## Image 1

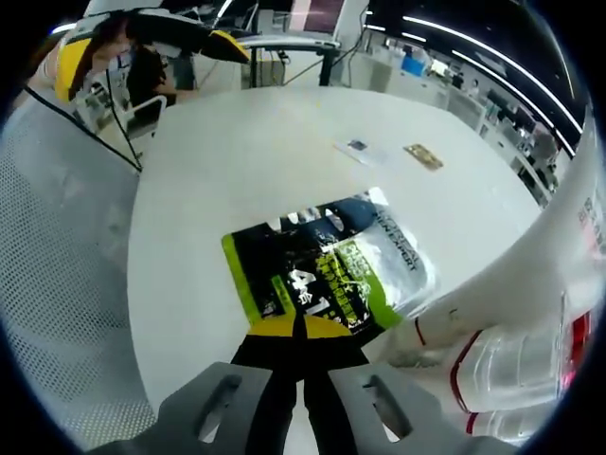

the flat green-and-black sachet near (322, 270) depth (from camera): 14.3 centimeters
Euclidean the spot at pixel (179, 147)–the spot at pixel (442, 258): 34.5 centimeters
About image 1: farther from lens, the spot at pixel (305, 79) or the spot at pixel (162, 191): The spot at pixel (305, 79)
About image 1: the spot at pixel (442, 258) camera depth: 16.4 centimeters
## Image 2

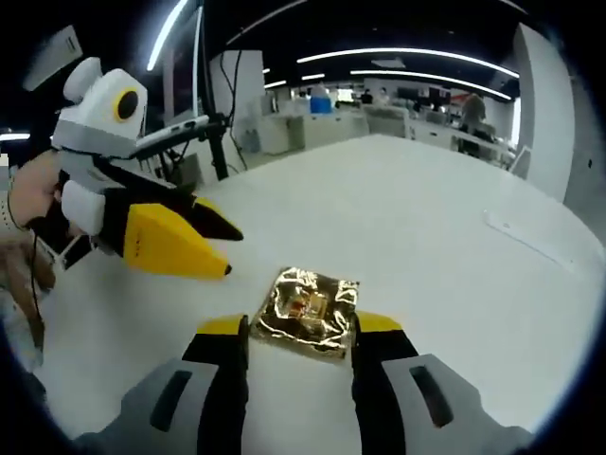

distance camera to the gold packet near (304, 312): 12.8 centimeters
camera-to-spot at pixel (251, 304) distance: 14.0 centimeters
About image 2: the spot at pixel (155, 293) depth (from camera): 14.7 centimeters
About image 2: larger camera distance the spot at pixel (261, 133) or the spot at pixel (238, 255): The spot at pixel (261, 133)
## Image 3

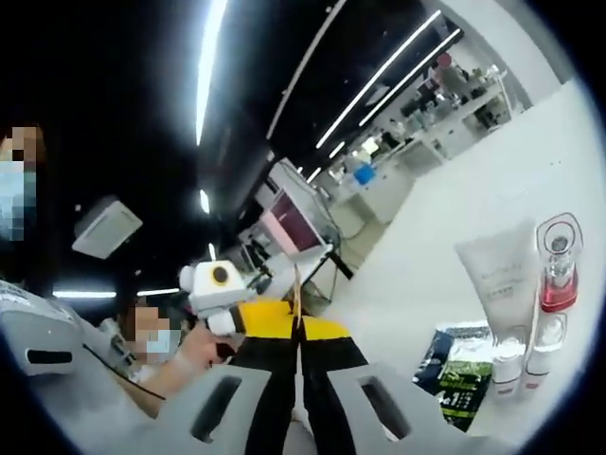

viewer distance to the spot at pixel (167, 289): 423.8 centimeters
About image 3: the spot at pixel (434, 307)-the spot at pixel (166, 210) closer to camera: The spot at pixel (434, 307)
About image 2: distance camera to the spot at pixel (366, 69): 389.3 centimeters
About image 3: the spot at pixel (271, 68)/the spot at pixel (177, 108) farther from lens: The spot at pixel (271, 68)
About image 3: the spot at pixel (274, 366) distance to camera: 6.3 centimeters
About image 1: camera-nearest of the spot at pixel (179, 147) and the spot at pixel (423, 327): The spot at pixel (423, 327)
